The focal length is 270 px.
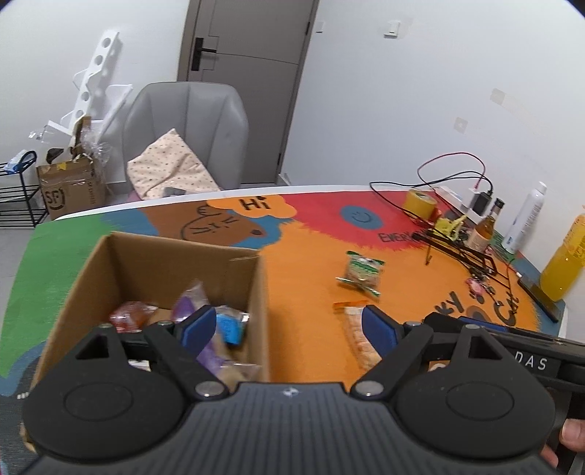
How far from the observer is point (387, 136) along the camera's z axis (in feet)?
3.785

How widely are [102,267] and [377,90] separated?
1.366 metres

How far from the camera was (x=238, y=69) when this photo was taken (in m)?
1.554

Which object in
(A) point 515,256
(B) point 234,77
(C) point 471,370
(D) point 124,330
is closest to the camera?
(C) point 471,370

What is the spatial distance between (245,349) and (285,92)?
1.977 meters

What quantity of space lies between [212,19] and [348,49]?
886 millimetres

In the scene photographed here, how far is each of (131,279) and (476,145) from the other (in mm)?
1060

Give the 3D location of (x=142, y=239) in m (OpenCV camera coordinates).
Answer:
(-0.135, -0.005, 0.224)

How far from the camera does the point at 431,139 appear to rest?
0.937 m

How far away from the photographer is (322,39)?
143.8cm

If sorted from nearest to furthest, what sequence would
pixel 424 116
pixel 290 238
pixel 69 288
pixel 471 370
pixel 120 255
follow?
pixel 471 370
pixel 120 255
pixel 69 288
pixel 290 238
pixel 424 116

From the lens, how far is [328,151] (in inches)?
62.71

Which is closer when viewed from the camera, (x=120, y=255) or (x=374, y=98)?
(x=120, y=255)

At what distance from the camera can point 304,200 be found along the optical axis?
0.565 metres

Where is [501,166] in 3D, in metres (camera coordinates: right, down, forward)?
(0.721, -0.268, 0.691)

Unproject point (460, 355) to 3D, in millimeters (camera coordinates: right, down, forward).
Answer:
(55, 35, 69)

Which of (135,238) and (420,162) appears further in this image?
(420,162)

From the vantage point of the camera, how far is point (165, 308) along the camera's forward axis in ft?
0.913

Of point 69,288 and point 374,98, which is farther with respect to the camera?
point 374,98

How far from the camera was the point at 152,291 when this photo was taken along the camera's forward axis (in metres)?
0.262

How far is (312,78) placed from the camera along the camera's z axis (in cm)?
161.7

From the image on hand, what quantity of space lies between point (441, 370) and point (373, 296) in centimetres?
32.5

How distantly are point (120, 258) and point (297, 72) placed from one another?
1987mm
